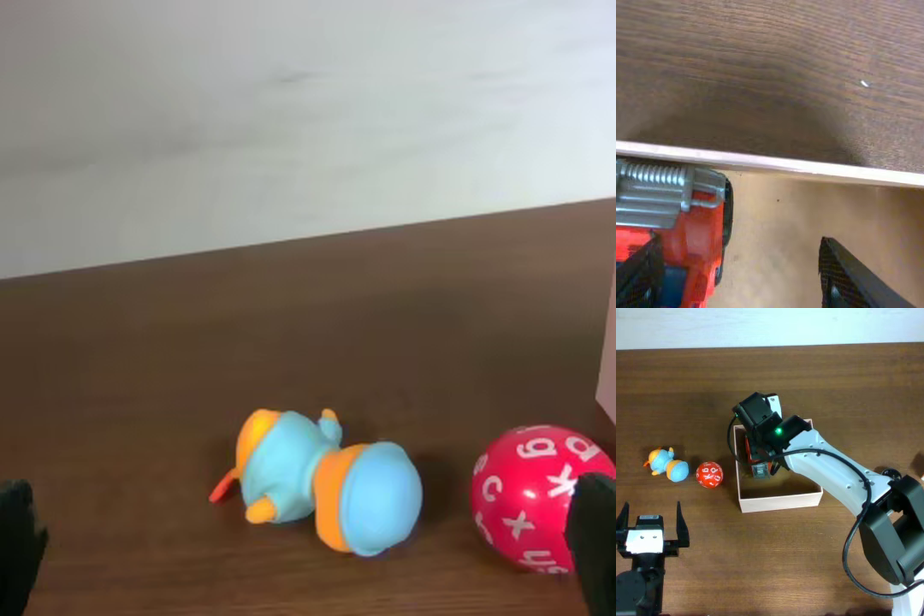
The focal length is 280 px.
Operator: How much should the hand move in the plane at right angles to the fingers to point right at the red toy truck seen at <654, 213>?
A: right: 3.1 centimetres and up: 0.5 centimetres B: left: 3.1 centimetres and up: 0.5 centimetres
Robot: B
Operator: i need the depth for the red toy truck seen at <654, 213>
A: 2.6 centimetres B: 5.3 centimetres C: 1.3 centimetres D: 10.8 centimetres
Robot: D
